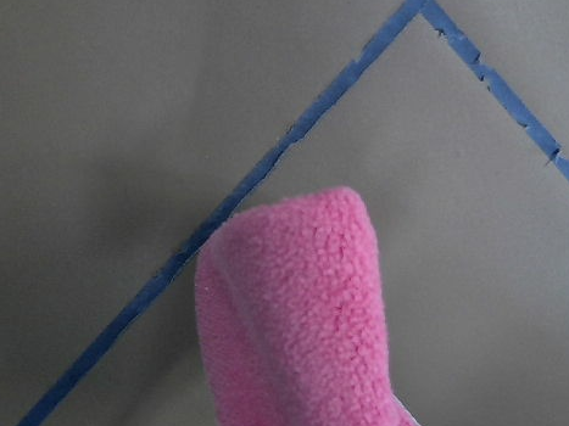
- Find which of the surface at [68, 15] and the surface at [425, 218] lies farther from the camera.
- the surface at [425, 218]
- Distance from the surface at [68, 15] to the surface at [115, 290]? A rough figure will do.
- 143 mm
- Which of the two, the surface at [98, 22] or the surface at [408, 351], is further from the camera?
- the surface at [408, 351]
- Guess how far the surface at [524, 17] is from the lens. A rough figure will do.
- 305 mm
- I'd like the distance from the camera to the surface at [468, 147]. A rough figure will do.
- 323 mm
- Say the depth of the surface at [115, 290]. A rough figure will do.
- 316 mm
